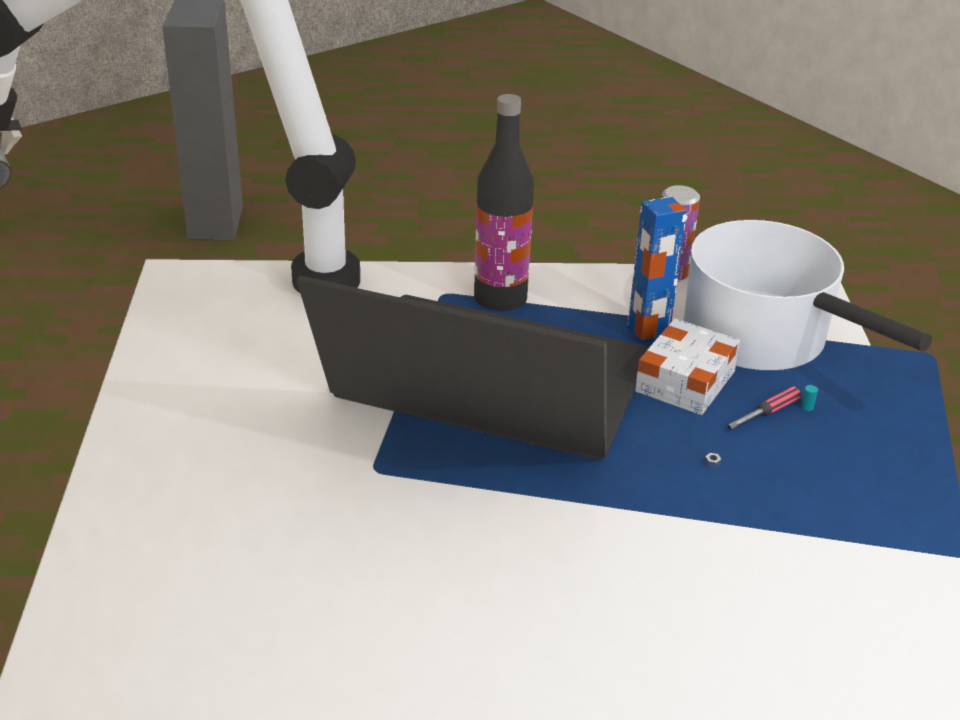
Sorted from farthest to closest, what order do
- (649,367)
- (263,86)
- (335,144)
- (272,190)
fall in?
(263,86) → (272,190) → (335,144) → (649,367)

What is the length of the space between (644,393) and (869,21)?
9.420ft

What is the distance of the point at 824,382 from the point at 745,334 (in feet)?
0.401

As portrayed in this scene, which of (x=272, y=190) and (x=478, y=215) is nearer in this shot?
(x=478, y=215)

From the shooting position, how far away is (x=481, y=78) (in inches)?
183.57

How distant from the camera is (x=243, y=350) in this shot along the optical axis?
1.708 metres

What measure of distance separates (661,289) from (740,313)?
11.0 cm

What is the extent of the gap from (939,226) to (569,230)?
1117 mm

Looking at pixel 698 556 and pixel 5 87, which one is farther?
pixel 5 87

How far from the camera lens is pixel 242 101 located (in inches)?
175.04

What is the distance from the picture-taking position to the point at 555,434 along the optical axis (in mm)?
1529

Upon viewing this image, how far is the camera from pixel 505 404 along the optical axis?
4.961 ft

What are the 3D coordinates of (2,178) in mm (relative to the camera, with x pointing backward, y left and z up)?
(-1883, 696, 264)

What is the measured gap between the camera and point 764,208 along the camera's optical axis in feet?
12.890

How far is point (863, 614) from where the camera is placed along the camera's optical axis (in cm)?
135.3

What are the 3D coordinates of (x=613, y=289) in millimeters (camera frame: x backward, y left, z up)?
(-1856, -192, 101)

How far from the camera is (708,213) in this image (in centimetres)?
389.3

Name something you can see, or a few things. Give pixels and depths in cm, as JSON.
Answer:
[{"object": "pot", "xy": [777, 273], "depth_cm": 183.0}]
